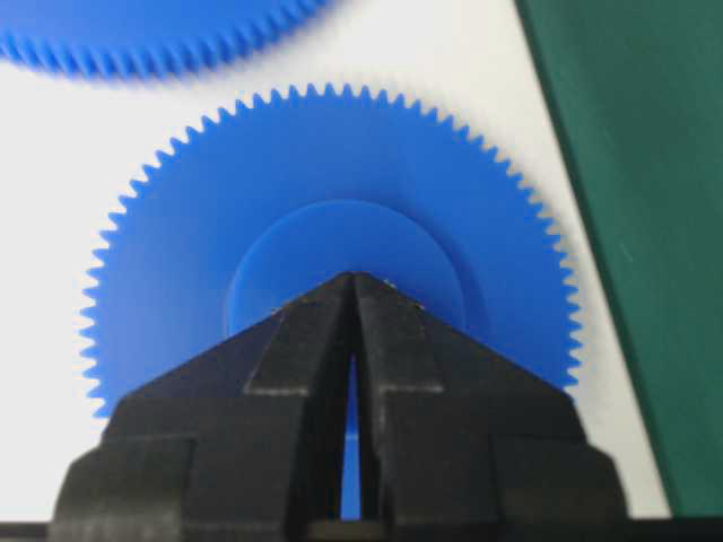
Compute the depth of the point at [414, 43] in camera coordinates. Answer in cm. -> 20 cm
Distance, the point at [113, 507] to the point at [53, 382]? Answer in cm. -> 13 cm
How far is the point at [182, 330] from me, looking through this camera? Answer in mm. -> 170 mm
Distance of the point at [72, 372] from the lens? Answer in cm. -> 19 cm
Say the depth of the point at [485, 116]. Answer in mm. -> 205 mm
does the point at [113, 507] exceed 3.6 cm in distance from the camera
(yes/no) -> yes
